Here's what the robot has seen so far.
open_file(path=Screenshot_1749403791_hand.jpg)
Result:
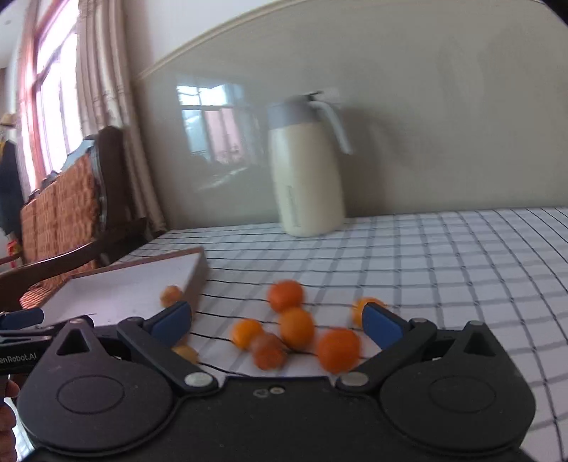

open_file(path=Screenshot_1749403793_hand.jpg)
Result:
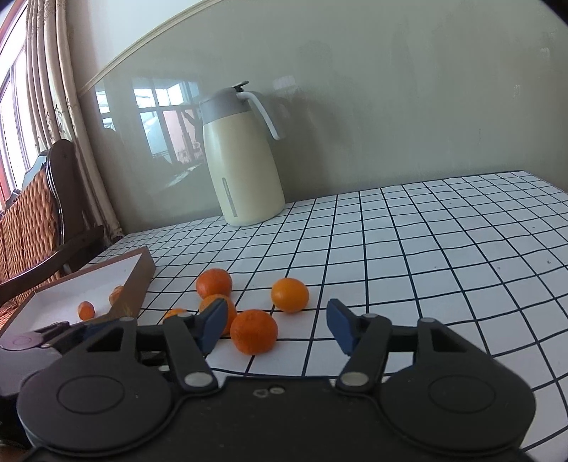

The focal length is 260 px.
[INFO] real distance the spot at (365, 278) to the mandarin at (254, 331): 13.2 cm
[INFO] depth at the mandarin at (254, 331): 20.1 cm
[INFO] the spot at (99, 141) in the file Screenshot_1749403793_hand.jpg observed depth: 68.7 cm
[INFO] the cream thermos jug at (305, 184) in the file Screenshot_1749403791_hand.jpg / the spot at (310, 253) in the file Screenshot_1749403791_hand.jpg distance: 12.7 cm
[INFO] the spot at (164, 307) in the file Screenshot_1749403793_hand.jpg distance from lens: 31.5 cm
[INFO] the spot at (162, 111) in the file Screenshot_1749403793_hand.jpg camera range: 59.7 cm
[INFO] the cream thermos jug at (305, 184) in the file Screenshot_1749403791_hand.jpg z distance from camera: 47.0 cm
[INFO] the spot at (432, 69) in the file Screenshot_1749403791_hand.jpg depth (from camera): 39.7 cm
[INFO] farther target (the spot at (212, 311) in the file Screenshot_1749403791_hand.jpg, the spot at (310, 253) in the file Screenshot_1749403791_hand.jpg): The spot at (310, 253) in the file Screenshot_1749403791_hand.jpg
